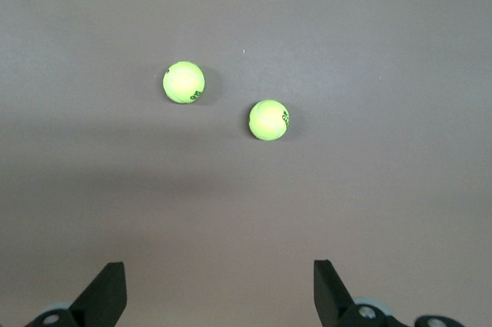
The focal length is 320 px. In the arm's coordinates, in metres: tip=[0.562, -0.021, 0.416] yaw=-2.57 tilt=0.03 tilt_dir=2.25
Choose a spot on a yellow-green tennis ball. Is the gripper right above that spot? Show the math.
Yellow-green tennis ball: pixel (184, 78)
Going straight down, the gripper lands at: (231, 148)
Offset right in the picture ≈ -0.070 m
Offset up in the picture ≈ 0.122 m
Picture right, in the arm's axes = (cos(yaw), sin(yaw)) = (cos(-2.57), sin(-2.57)) = (-0.841, -0.541)
Picture up, in the arm's axes = (-sin(yaw), cos(yaw)) = (0.541, -0.841)
Move = offset right × picture right + offset up × picture up = -0.070 × (-0.841, -0.541) + 0.122 × (0.541, -0.841) = (0.125, -0.065) m
Goal = tip + move = (0.562, -0.021) + (0.125, -0.065) = (0.687, -0.086) m
Distance to move = √(0.125² + (-0.065)²) = 0.141 m
Lined up (within 0.02 m)? 0.141 ≥ 0.02, so no
